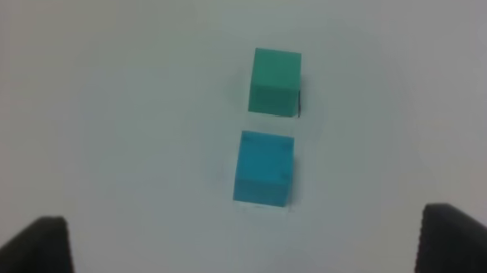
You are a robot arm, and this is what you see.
How far is the teal-green block laterally from where the fingertips are?
A. left 4.1 cm
B. right 4.1 cm
B
How much more must the gripper move forward for its fingers to be level with the teal-green block?
A. 4.3 cm
B. 15.0 cm
C. 27.9 cm
D. 8.0 cm
C
